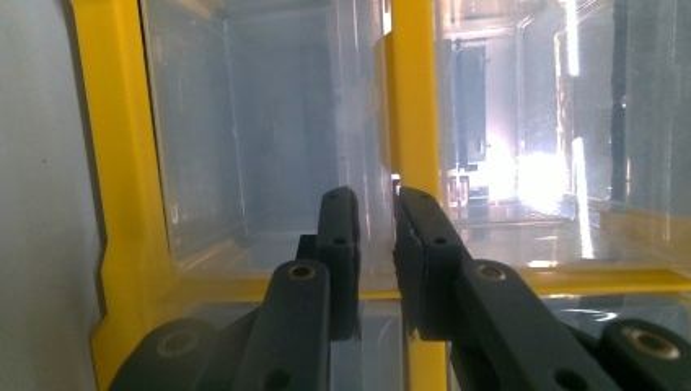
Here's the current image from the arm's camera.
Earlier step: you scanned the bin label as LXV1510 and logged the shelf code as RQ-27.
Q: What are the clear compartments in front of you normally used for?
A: Storing or holding items.
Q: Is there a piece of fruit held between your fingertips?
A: No, nothing is held there.
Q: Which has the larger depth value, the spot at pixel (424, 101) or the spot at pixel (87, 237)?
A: spot at pixel (87, 237)
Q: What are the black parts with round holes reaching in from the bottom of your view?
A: They are the fingers of your gripper.
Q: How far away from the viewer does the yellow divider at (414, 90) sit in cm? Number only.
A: 8.6
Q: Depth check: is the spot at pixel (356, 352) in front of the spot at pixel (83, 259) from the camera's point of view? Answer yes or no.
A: yes
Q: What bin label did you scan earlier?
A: LXV1510
